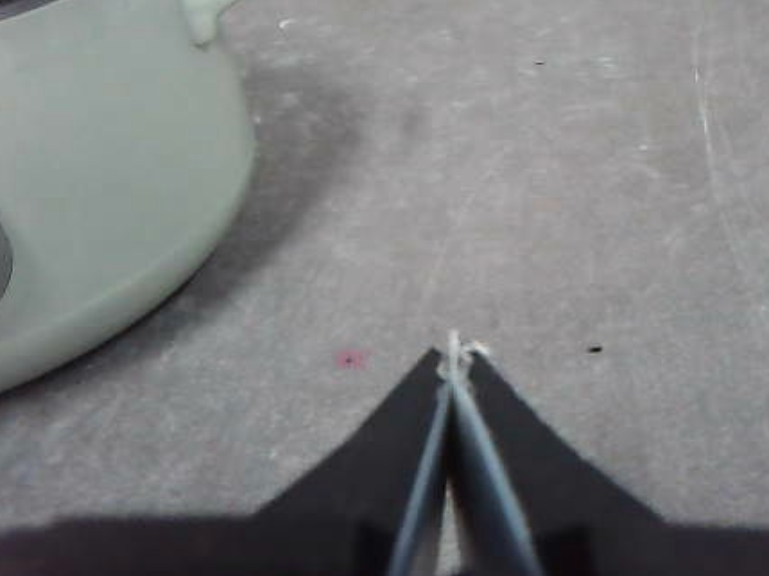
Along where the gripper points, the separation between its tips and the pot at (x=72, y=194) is 12.2 centimeters.
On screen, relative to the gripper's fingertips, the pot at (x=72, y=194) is higher.
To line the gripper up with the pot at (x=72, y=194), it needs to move 12.0 centimeters to the left.
